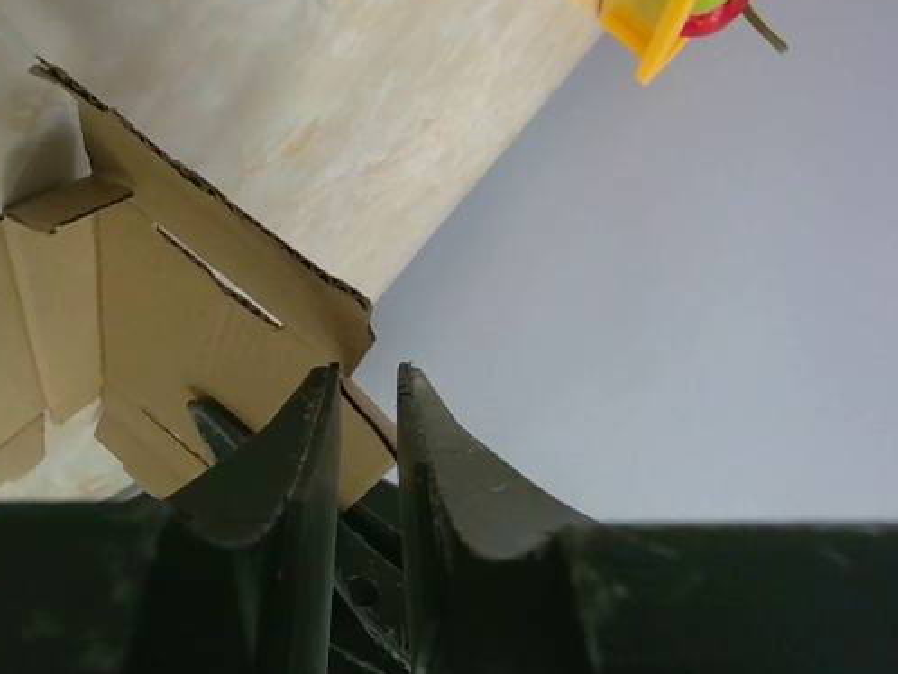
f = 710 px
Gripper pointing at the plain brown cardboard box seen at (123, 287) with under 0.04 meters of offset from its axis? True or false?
False
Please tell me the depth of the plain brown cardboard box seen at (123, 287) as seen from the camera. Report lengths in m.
Around 0.209 meters
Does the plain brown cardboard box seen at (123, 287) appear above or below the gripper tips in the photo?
Above
